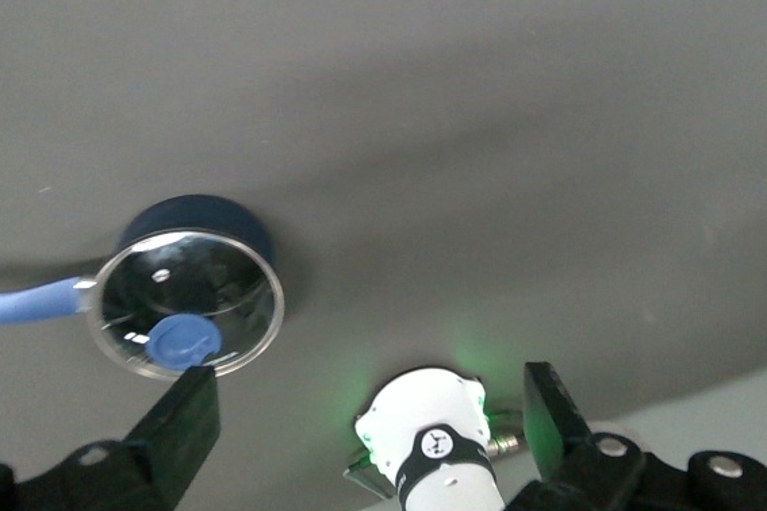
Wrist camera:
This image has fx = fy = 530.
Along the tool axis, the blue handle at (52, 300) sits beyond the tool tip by 30 cm.
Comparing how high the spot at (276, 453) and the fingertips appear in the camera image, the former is lower.
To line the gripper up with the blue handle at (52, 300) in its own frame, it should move 31 cm left and 6 cm down.
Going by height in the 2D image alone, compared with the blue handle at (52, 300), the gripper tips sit lower.
